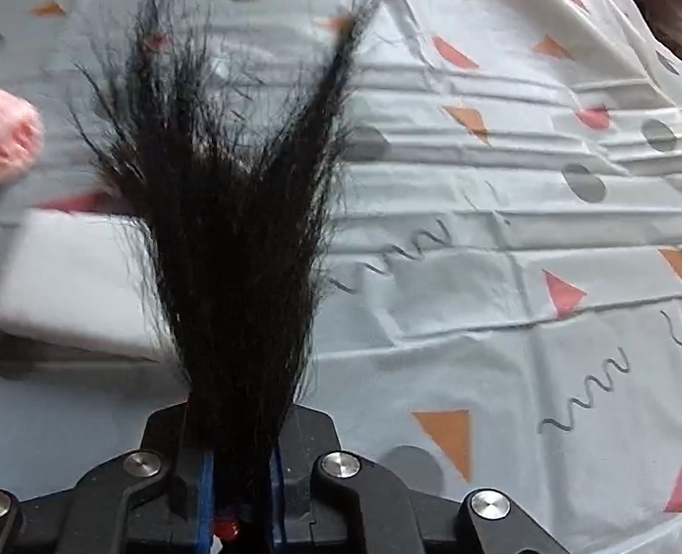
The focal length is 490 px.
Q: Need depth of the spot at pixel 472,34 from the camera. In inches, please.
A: 12.7 in
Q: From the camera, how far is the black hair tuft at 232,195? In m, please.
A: 0.096 m
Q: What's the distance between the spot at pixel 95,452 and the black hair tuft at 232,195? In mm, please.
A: 126 mm
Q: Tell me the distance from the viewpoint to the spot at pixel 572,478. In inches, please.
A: 7.3 in
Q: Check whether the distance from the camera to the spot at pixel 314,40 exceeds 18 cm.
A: yes
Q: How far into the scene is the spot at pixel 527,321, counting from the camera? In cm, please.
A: 21.9 cm
